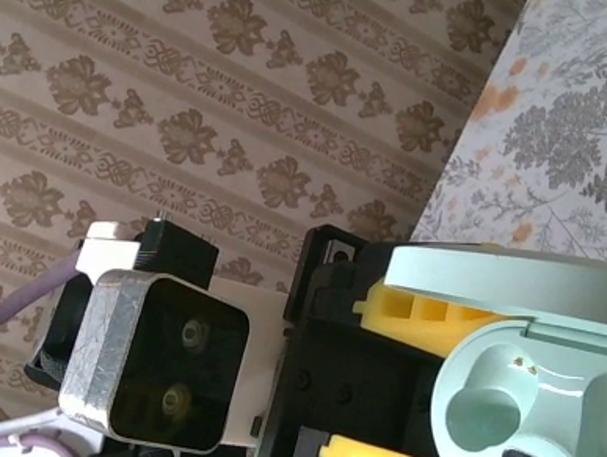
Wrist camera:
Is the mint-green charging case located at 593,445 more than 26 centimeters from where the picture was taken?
no
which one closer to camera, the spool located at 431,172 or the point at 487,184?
not in view
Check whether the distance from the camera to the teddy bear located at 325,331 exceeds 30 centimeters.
teddy bear not found
